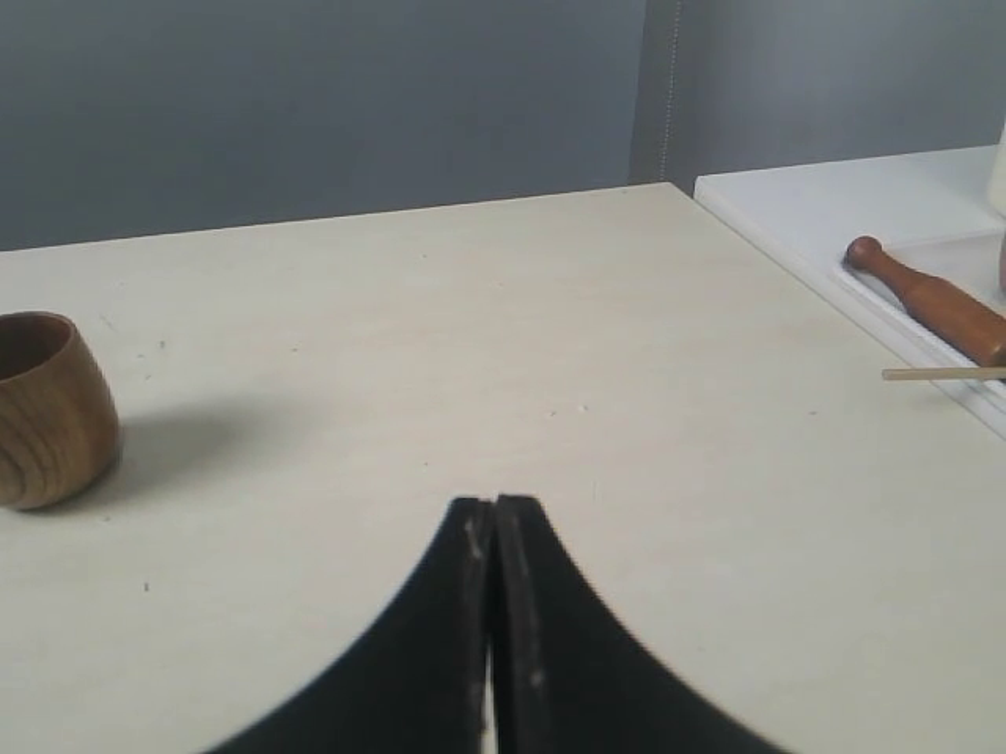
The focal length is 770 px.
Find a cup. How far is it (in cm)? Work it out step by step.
Location: (51, 409)
Edges: (59, 314), (59, 501)
Apparent span = 501 - 314 = 187 px
Physical span ≈ 8.8 cm
Depth = focal length · physical span / apparent span = 770 · 8.8 / 187 = 36.2 cm
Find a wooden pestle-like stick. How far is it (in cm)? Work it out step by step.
Location: (929, 297)
Edges: (917, 321), (943, 280)
Apparent span = √((943 - 917)² + (321 - 280)²) = 49 px
Physical span ≈ 3.0 cm
Depth = focal length · physical span / apparent span = 770 · 3.0 / 49 = 47.1 cm
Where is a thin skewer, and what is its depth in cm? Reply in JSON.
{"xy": [945, 373], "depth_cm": 42.5}
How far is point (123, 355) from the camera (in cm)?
48.5
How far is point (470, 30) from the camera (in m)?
0.872
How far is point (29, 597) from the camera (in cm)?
32.9
